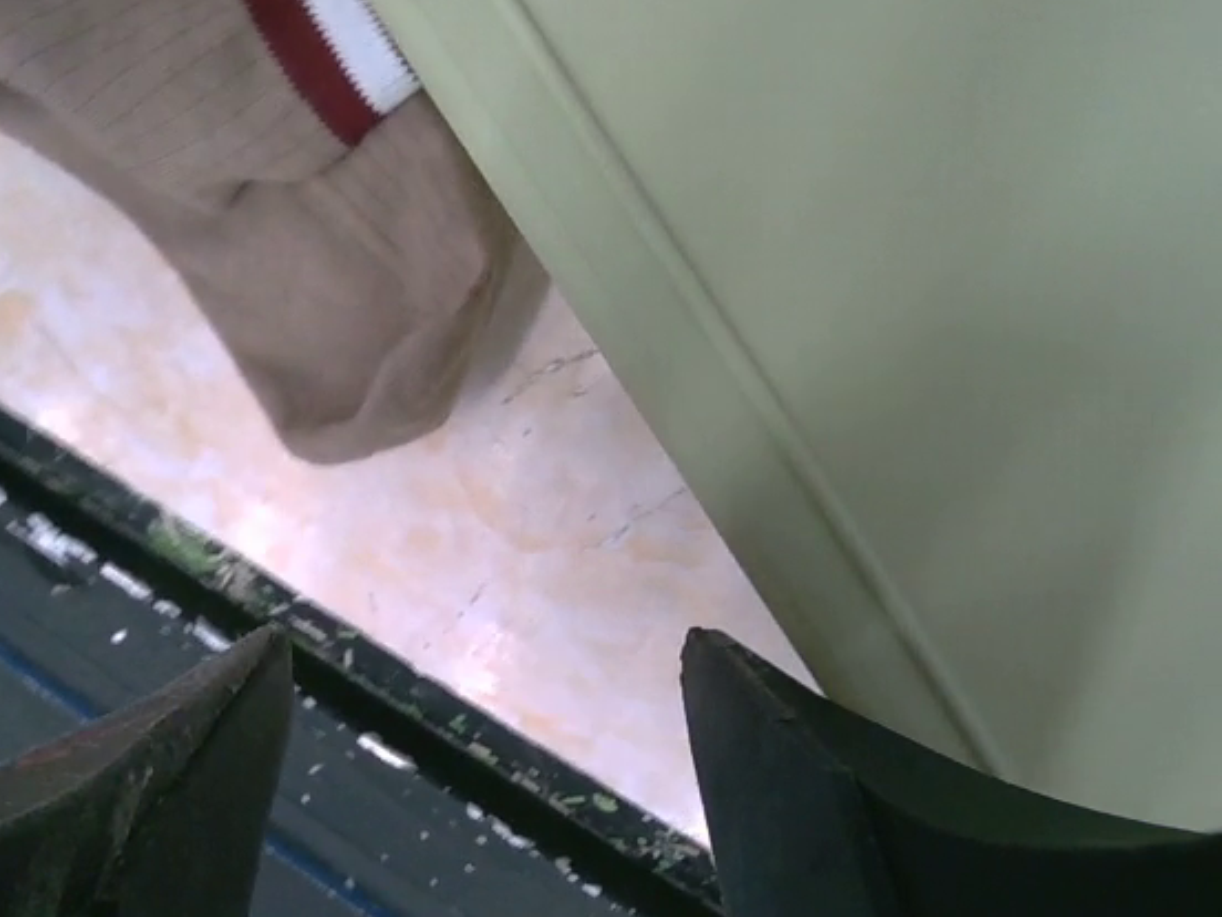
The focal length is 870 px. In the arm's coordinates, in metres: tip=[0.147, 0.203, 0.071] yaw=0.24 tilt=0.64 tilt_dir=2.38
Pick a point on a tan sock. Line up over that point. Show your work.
Tan sock: pixel (251, 120)
Where the gripper would land: (593, 527)
Offset right in the image ≈ -0.074 m
Offset up in the image ≈ 0.088 m
Image right, in the arm's axes = (cos(yaw), sin(yaw)) = (cos(0.24), sin(0.24)) = (0.971, 0.238)
Image up, in the arm's axes = (-sin(yaw), cos(yaw)) = (-0.238, 0.971)
Move = offset right × image right + offset up × image up = -0.074 × (0.971, 0.238) + 0.088 × (-0.238, 0.971) = (-0.093, 0.068) m
Goal = tip + move = (0.147, 0.203) + (-0.093, 0.068) = (0.054, 0.271) m
Distance to move = √((-0.093)² + 0.068²) = 0.115 m
Already lined up (within 0.02 m)? 0.115 ≥ 0.02, so no
